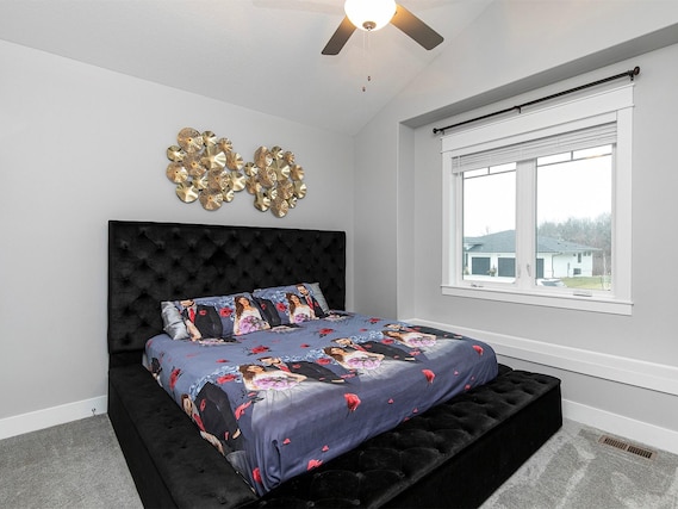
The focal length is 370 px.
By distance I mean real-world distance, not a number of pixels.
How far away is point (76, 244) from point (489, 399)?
9.62 feet

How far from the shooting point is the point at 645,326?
2421 mm

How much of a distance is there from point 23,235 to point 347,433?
2480 mm

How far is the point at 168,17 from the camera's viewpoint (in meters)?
2.54

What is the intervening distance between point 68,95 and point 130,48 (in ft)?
1.80

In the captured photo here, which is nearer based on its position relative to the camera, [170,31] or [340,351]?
[340,351]

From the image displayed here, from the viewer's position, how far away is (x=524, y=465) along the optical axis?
2.06m

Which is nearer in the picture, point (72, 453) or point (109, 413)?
point (72, 453)

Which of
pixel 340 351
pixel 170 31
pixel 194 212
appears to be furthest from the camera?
pixel 194 212

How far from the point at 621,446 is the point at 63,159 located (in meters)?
4.14

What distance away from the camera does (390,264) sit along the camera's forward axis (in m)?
3.89

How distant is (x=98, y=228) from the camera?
9.14ft

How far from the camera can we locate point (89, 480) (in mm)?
1986

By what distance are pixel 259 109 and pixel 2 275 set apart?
2345 mm

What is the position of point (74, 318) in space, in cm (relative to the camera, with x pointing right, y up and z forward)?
(-188, -46, 270)

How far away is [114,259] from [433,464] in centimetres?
249

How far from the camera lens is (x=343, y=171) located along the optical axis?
14.0 feet

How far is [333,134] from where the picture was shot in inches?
164

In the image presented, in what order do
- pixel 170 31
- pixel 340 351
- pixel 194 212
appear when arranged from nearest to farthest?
1. pixel 340 351
2. pixel 170 31
3. pixel 194 212

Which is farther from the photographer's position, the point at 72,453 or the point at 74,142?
the point at 74,142

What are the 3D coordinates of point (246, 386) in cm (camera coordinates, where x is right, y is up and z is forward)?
(-42, -60, 171)

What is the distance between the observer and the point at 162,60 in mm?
2835

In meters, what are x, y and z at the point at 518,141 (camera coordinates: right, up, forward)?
(1.50, 0.94, 3.05)
